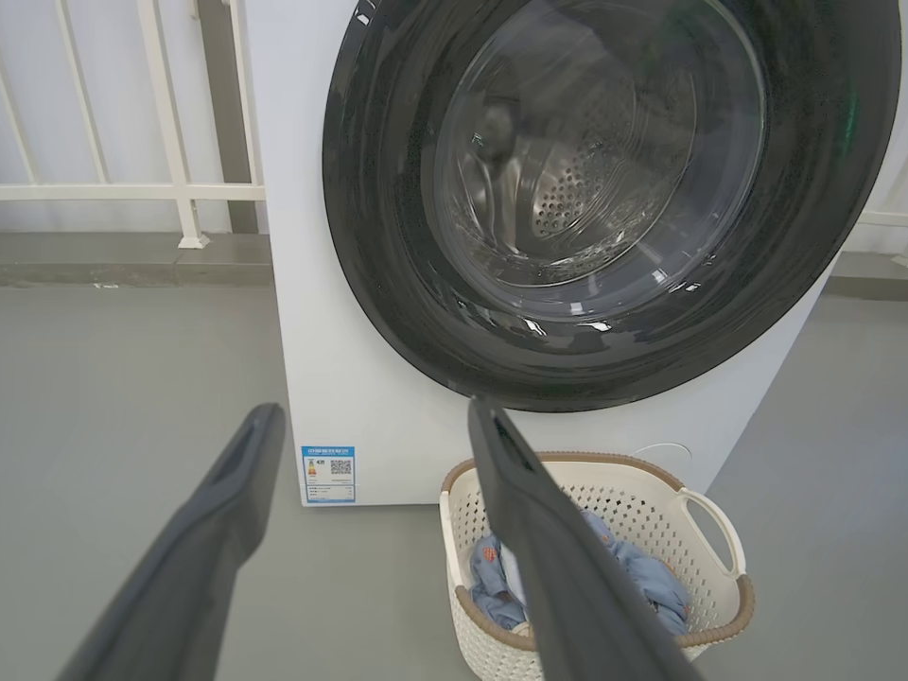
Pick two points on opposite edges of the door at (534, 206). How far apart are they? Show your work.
Real size ≈ 46.1 cm
Opposite edges: (325, 206), (863, 206)
Size in the image = 863 - 325 = 538 px
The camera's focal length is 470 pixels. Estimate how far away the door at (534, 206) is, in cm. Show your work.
Depth = focal length * real size / size in the image = 470 * 46.1 / 538 = 40.3 cm
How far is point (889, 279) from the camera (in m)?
1.266
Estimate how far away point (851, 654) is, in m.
0.480
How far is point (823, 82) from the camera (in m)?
0.343
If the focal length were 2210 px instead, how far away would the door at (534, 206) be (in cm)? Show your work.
Depth = focal length * real size / size in the image = 2210 * 46.1 / 538 = 189.4 cm
